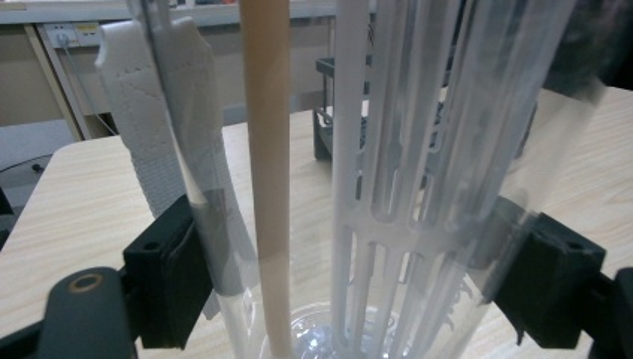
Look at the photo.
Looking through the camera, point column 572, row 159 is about 13.2 in away.
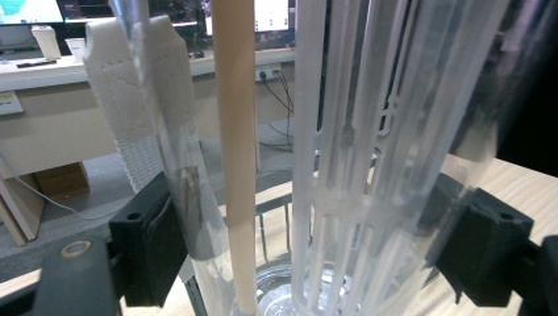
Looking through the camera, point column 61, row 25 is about 65.9 in away.
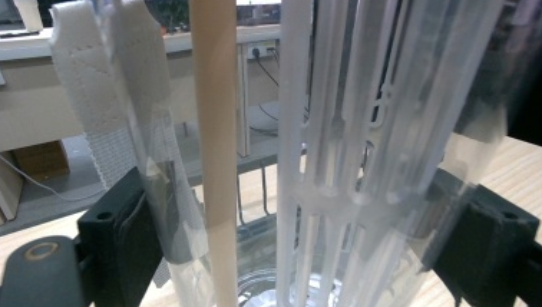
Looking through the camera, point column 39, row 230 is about 13.8 in away.
